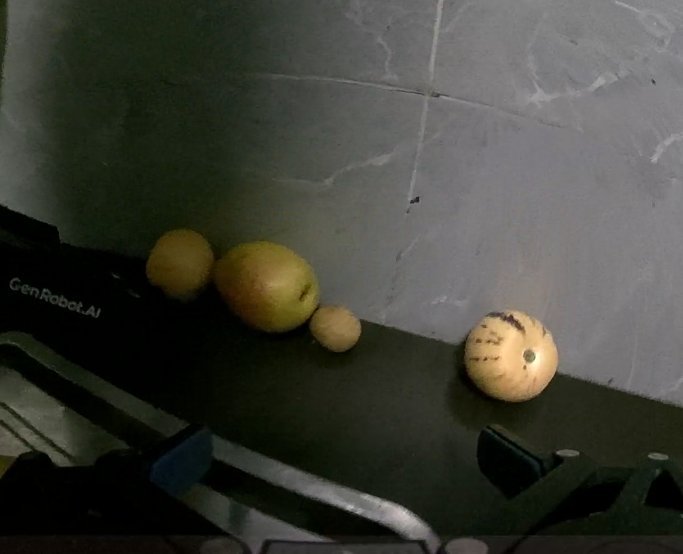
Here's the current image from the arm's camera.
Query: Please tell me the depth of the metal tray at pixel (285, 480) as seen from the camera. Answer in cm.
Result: ~15.5 cm.
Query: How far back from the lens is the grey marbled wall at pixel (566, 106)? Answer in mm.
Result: ~148 mm.
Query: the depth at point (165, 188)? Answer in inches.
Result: ~9.5 in.
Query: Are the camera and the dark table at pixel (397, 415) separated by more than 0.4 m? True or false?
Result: False.
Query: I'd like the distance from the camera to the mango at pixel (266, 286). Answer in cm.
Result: ~20.7 cm.
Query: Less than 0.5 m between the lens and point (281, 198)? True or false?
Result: True.
